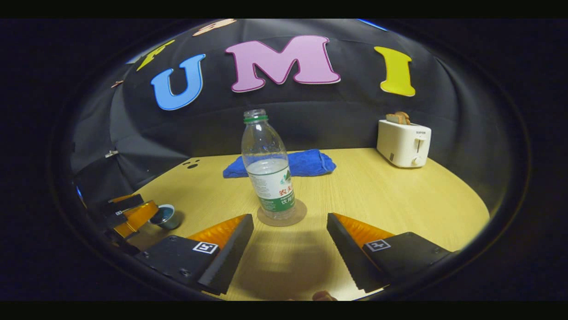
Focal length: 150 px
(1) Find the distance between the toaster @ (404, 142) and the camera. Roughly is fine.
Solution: 32 centimetres
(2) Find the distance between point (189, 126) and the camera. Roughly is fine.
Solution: 54 centimetres
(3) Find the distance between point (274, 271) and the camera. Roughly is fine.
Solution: 15 centimetres
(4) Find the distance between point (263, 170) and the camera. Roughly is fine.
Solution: 20 centimetres
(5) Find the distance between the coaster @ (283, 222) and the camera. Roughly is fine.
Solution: 25 centimetres
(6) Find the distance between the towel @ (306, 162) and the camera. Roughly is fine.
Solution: 46 centimetres
